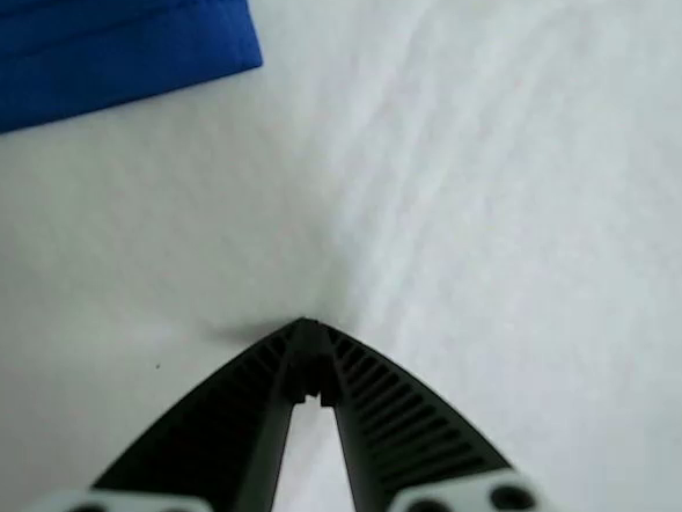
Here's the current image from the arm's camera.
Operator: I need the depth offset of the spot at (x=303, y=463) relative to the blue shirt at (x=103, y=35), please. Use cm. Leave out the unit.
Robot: 3.0
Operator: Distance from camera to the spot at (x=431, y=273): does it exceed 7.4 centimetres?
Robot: Yep.
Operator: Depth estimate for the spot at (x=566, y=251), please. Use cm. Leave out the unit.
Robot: 11.6
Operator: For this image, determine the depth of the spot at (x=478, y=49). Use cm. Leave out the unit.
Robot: 10.6
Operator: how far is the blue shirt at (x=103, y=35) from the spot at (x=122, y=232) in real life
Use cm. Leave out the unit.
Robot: 4.0
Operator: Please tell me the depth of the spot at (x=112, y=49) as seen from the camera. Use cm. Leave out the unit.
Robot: 10.3
